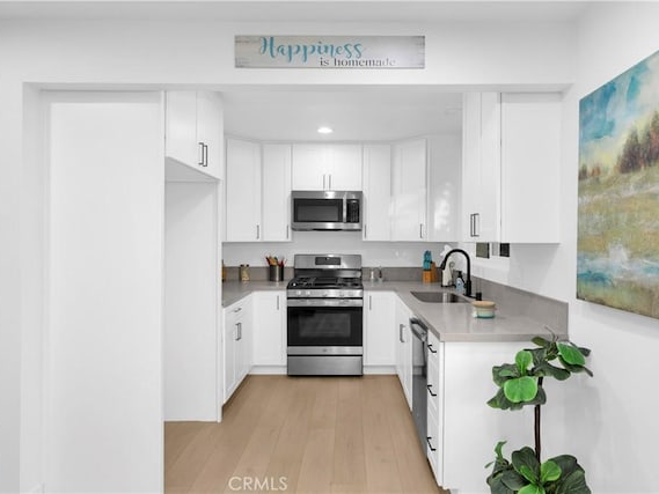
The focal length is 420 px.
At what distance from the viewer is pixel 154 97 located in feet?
7.04

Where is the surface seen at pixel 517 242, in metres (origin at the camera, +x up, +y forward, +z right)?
(0.02, 2.15, 0.96)

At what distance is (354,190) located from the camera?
4.47m

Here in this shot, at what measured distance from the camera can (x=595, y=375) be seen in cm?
185

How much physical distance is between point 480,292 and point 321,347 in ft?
5.18

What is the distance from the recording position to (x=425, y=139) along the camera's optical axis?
418 cm

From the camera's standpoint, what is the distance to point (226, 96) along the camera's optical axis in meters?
3.15

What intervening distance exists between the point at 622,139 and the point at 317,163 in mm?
3176

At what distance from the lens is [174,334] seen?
3173mm

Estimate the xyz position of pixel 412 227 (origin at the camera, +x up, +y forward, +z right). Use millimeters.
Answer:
(203, 4329, 858)

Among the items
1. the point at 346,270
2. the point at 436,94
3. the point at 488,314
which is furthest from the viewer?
the point at 346,270

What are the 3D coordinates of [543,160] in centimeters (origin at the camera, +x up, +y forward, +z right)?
(44, 213, 109)

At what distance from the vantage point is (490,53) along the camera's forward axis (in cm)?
199

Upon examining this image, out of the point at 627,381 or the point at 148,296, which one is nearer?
the point at 627,381

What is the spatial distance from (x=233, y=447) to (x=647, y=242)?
256 cm

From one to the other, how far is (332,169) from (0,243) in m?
3.01

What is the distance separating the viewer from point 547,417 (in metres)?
2.08

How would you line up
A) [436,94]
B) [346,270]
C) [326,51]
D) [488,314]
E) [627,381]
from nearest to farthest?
[627,381] → [326,51] → [488,314] → [436,94] → [346,270]

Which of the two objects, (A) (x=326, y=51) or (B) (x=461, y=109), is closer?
(A) (x=326, y=51)

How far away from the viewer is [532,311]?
245 centimetres

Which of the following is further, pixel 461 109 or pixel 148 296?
pixel 461 109

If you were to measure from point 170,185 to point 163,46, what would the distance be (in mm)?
1318

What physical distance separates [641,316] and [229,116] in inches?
126
